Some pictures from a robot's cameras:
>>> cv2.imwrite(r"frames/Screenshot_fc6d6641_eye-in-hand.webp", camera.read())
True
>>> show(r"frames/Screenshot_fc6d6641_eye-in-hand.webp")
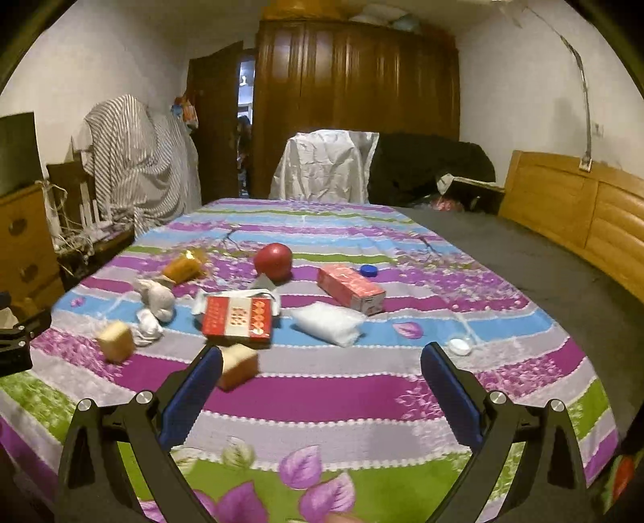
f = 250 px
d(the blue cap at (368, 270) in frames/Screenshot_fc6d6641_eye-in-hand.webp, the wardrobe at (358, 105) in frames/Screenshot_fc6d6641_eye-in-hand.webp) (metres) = 2.0
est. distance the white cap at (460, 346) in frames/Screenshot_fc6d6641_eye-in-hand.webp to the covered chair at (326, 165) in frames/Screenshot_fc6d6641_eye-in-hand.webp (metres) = 1.5
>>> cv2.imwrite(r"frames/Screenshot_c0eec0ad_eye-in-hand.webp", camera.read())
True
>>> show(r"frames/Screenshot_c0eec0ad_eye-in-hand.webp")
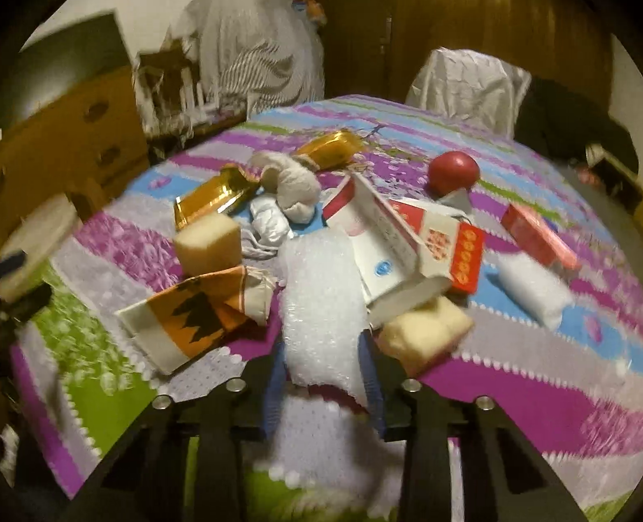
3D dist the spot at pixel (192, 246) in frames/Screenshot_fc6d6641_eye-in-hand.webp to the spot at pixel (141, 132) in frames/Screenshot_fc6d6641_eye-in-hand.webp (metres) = 1.3
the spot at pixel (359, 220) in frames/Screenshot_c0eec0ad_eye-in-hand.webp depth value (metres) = 0.2
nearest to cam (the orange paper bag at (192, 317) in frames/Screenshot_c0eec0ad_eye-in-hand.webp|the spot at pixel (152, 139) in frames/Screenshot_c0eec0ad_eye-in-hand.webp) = orange paper bag at (192, 317) in frames/Screenshot_c0eec0ad_eye-in-hand.webp
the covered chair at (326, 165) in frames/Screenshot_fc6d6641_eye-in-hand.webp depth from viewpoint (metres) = 1.5
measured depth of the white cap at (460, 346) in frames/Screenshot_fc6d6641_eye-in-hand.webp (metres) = 0.3
